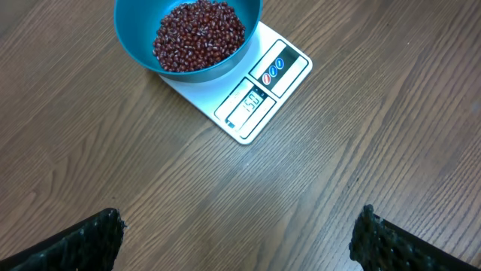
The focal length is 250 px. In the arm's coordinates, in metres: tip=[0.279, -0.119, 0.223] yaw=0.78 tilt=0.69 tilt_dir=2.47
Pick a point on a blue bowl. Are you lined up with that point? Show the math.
Blue bowl: pixel (139, 14)
Going straight down, the gripper lands at: (256, 202)
Offset right in the image: about -0.143 m
Offset up in the image: about 0.226 m
Image right, in the arm's axes = (cos(yaw), sin(yaw)) = (cos(0.78), sin(0.78)) = (0.711, 0.703)
Image up, in the arm's axes = (-sin(yaw), cos(yaw)) = (-0.703, 0.711)
Move = offset right * image right + offset up * image up = -0.143 * (0.711, 0.703) + 0.226 * (-0.703, 0.711) = (-0.261, 0.060) m
Target = tip + move = (0.279, -0.119) + (-0.261, 0.060) = (0.018, -0.059) m
Distance to move = sqrt((-0.261)^2 + 0.060^2) = 0.268 m
Lined up (within 0.02 m)? 0.268 >= 0.02, so no
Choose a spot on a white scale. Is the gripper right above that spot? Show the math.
White scale: pixel (244, 96)
Going straight down, the gripper lands at: (256, 202)
Offset right in the image: about -0.015 m
Offset up in the image: about 0.137 m
Image right, in the arm's axes = (cos(yaw), sin(yaw)) = (cos(0.78), sin(0.78)) = (0.711, 0.703)
Image up, in the arm's axes = (-sin(yaw), cos(yaw)) = (-0.703, 0.711)
Move = offset right * image right + offset up * image up = -0.015 * (0.711, 0.703) + 0.137 * (-0.703, 0.711) = (-0.107, 0.087) m
Target = tip + move = (0.279, -0.119) + (-0.107, 0.087) = (0.172, -0.032) m
Distance to move = sqrt((-0.107)^2 + 0.087^2) = 0.138 m
Lined up (within 0.02 m)? 0.138 >= 0.02, so no
